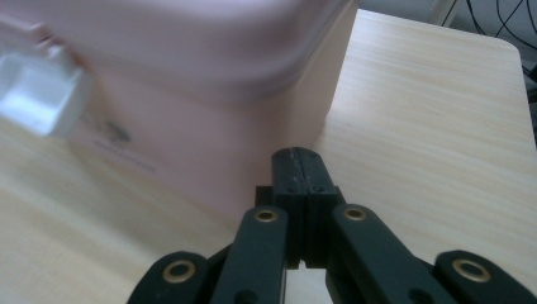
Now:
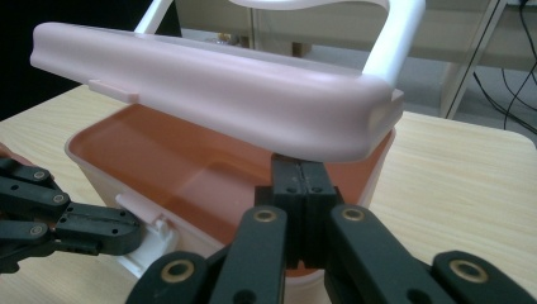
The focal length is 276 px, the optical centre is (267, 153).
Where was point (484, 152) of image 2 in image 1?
[463, 59]
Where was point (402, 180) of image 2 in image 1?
[364, 88]
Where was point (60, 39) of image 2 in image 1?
out of view
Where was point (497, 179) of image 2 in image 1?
[471, 87]
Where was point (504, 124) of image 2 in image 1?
hidden
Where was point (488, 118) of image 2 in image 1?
hidden
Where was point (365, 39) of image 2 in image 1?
out of view
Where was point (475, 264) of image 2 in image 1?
on the gripper
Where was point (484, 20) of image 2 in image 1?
out of view
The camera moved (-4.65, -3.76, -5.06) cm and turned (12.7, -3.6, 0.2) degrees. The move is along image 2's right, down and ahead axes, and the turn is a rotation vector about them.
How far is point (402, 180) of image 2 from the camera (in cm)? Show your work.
Same point in image 1: (364, 88)
Lens distortion: small
With the camera's turn undone = (364, 88) rotated by (-12.7, 3.6, -0.2) degrees = (381, 149)
Parallax in y = 149 − 180 = -31 px
Pixels from centre = 149 − 153 = -4 px
Depth = (focal length × move down − pixels from centre × move ahead) / parallax = (276 × (-3.76) − (-4) × (-5.06)) / (-31) = (-1037.76 − 20.24) / (-31) = -1058 / (-31) = 34.1 cm
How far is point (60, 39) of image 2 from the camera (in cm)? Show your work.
Same point in image 1: out of view, so can't triangulate
Estimated depth ≈ 16.9 cm
